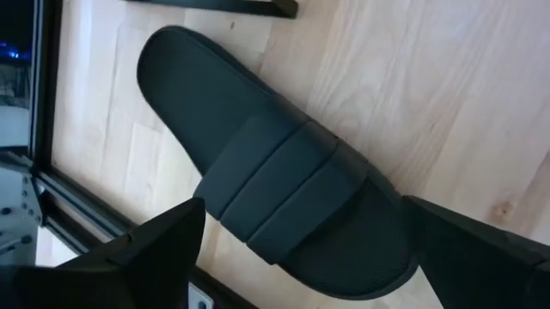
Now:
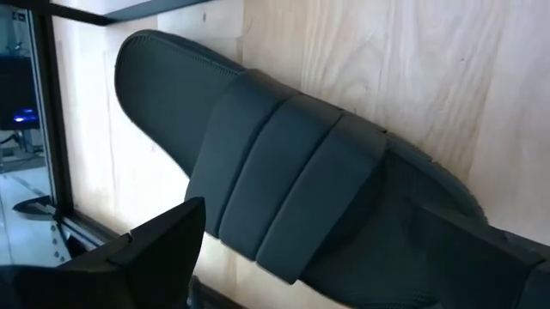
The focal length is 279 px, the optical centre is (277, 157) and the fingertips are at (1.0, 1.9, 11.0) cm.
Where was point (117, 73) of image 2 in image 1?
[141, 61]
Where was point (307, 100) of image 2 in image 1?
[314, 127]
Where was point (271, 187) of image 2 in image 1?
[273, 192]
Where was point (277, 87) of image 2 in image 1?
[295, 114]
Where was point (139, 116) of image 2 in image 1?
[159, 105]
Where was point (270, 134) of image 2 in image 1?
[282, 154]
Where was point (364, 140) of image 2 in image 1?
[352, 168]
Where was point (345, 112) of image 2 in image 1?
[339, 140]
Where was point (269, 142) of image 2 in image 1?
[280, 158]
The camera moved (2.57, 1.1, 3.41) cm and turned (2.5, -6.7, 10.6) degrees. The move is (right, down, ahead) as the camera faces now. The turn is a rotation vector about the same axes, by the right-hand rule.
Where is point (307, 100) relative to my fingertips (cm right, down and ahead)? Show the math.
In image 1: (314, 127)
Lens distortion: small
Corrected for the turn = (314, 127) rotated by (-2.5, 6.7, -10.6) degrees = (342, 129)
Parallax in x = 342 − 307 = 35 px
Pixels from centre = 342 − 277 = 65 px
Depth = (focal length × move right − pixels from centre × move ahead) ÷ parallax = (279 × 2.57 − 65 × 3.41) ÷ 35 = (717.03 − 221.65) ÷ 35 = 495.38 ÷ 35 = 14.2 cm
Right of the camera = (x − centre x) × depth ÷ focal length = (307 − 277) × 14.2 ÷ 279 = 1.5 cm
Down from the camera = (y − centre y) × depth ÷ focal length = (100 − 157) × 14.2 ÷ 279 = -2.9 cm
Offset = (right, down, depth) − fingertips = (1.5, -2.9, 14.2) − (1.0, 1.9, 11.0) = (0.5, -4.8, 3.2) cm
Between the fingers? no
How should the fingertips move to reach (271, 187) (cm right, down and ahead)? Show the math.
In image 1: (273, 192)
Lens distortion: small
Corrected for the turn = (273, 192) rotated by (-2.5, 6.7, -10.6) degrees = (313, 202)
Parallax in x = 313 − 271 = 42 px
Pixels from centre = 313 − 277 = 36 px
Depth = (focal length × move right − pixels from centre × move ahead) ÷ parallax = (279 × 2.57 − 36 × 3.41) ÷ 42 = (717.03 − 122.76) ÷ 42 = 594.27 ÷ 42 = 14.1 cm
Right of the camera = (x − centre x) × depth ÷ focal length = (271 − 277) × 14.1 ÷ 279 = -0.3 cm
Down from the camera = (y − centre y) × depth ÷ focal length = (187 − 157) × 14.1 ÷ 279 = 1.5 cm
Offset = (right, down, depth) − fingertips = (-0.3, 1.5, 14.1) − (1.0, 1.9, 11.0) = (-1.3, -0.4, 3.1) cm
Between the fingers? no
